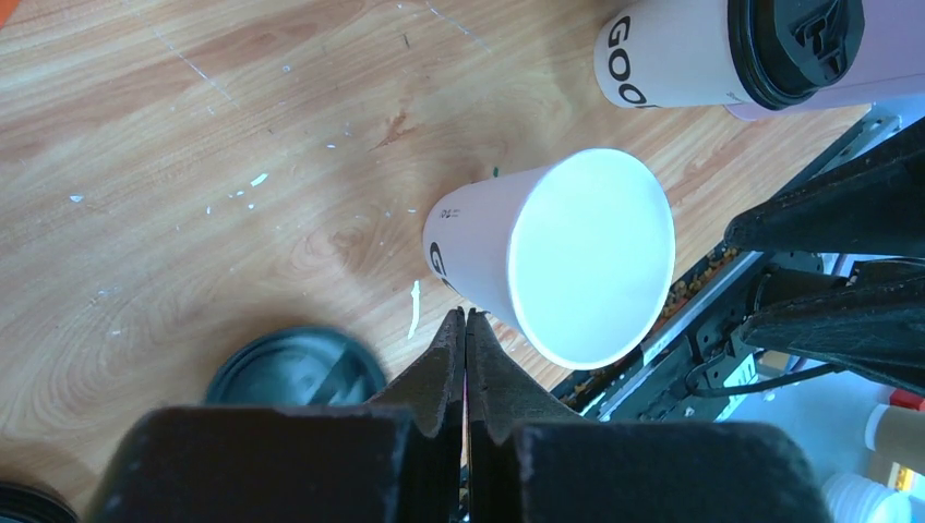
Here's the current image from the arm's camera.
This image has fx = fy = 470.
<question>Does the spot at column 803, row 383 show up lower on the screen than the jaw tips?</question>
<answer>yes</answer>
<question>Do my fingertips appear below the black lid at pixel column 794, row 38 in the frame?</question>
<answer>yes</answer>
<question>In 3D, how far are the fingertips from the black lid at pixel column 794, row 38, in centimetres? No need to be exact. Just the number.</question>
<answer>21</answer>
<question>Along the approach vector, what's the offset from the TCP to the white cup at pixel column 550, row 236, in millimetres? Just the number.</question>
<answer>42</answer>
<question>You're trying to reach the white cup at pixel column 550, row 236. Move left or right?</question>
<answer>right</answer>
